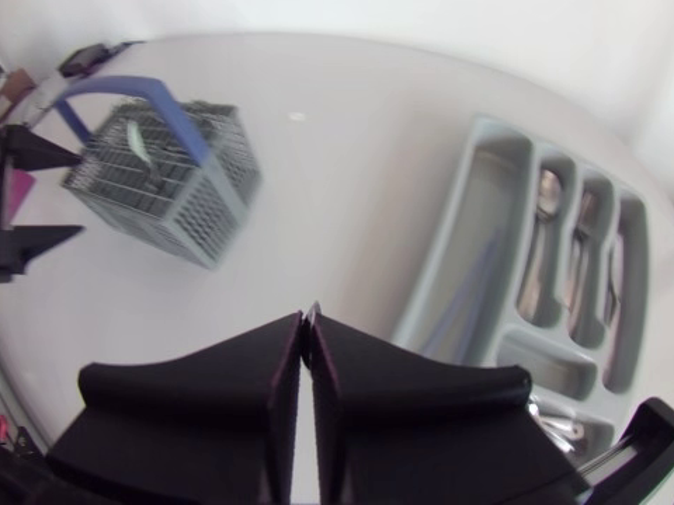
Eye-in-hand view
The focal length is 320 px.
Q1. From where the camera stands, is the spot at pixel (254, 307) or the spot at pixel (166, 100) closer?
A: the spot at pixel (166, 100)
B: the spot at pixel (254, 307)
A1. A

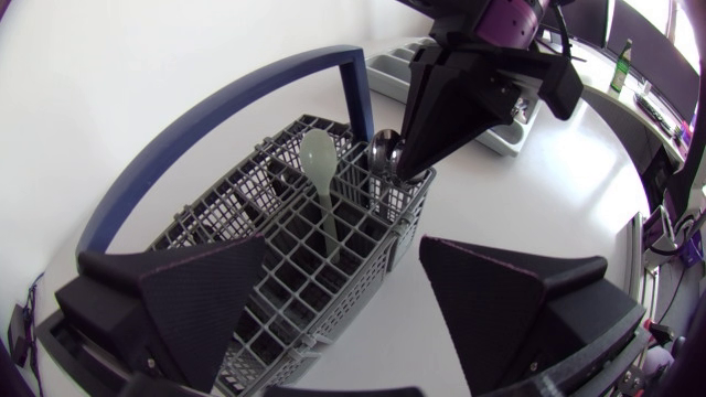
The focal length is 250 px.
Q2. From where the camera stands, is the spot at pixel (394, 113) or the spot at pixel (215, 113) closer?
A: the spot at pixel (394, 113)
B: the spot at pixel (215, 113)
A2. B

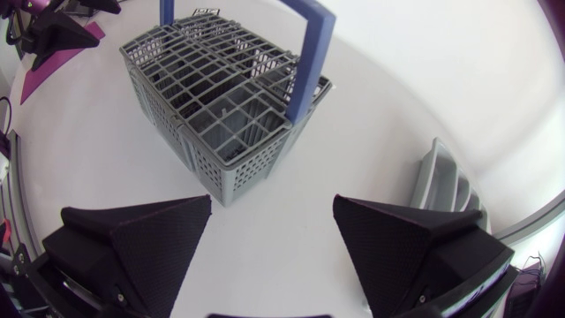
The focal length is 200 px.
Q3. From where the camera stands, is the spot at pixel (185, 210) or the spot at pixel (375, 99) closer?
A: the spot at pixel (375, 99)
B: the spot at pixel (185, 210)
A3. B

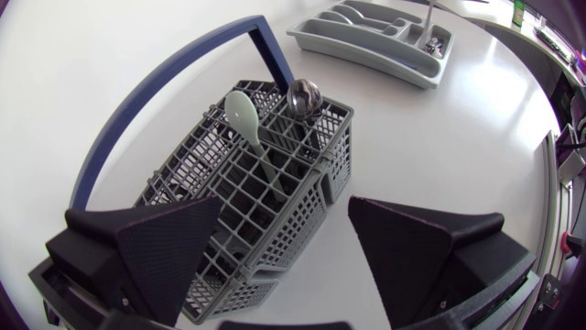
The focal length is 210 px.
Q4. From where the camera stands, is the spot at pixel (391, 198) or the spot at pixel (241, 247) closer?
A: the spot at pixel (391, 198)
B: the spot at pixel (241, 247)
A4. B

